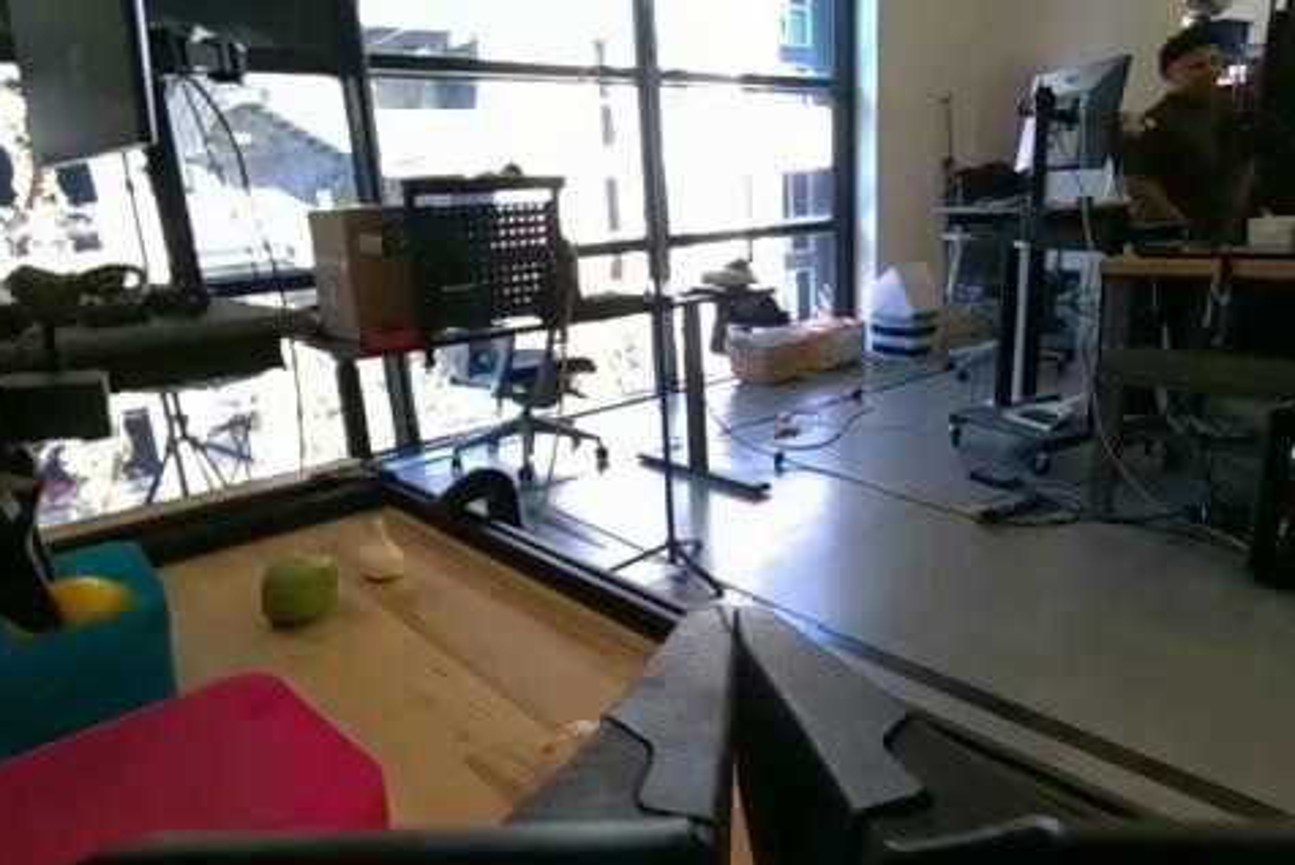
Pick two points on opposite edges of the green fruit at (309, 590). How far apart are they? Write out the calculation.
Real size ≈ 4.5 cm
Edges: (263, 590), (336, 590)
Apparent size = 336 - 263 = 73 px
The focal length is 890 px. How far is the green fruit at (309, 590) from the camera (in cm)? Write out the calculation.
Distance from the camera = focal length * real size / apparent size = 890 * 4.5 / 73 = 54.9 cm
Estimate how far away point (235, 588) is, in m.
0.635
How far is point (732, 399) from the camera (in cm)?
455.3
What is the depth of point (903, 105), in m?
4.493
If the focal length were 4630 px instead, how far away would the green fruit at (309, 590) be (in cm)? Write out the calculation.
Distance from the camera = focal length * real size / apparent size = 4630 * 4.5 / 73 = 285.4 cm
